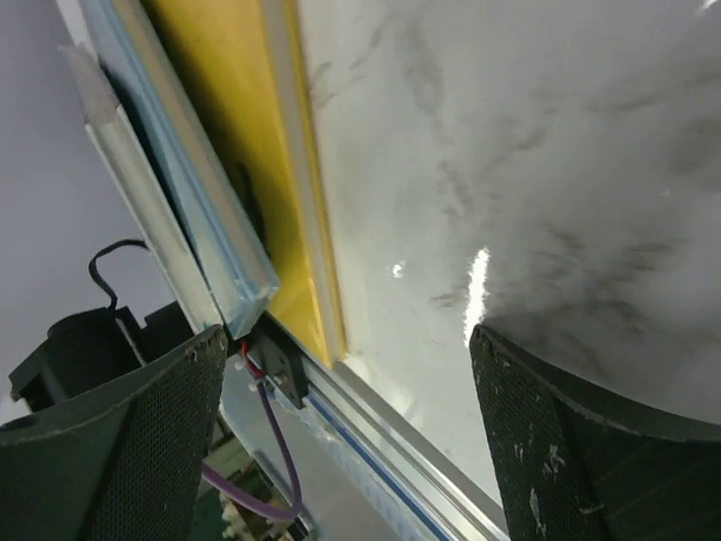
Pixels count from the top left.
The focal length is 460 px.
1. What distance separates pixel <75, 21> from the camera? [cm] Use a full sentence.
The camera sees pixel <75, 21> at a depth of 37.3 centimeters.
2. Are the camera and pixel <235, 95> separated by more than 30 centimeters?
Nope.
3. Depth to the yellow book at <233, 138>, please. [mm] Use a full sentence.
Seen from the camera, the yellow book at <233, 138> lies at a depth of 196 millimeters.
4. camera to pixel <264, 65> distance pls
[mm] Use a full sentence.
The camera is separated from pixel <264, 65> by 148 millimeters.
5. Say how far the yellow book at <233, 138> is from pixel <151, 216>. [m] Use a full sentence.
The actual distance between the yellow book at <233, 138> and pixel <151, 216> is close to 0.088 meters.
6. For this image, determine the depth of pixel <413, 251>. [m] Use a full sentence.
Looking through the camera, pixel <413, 251> is about 0.157 meters away.
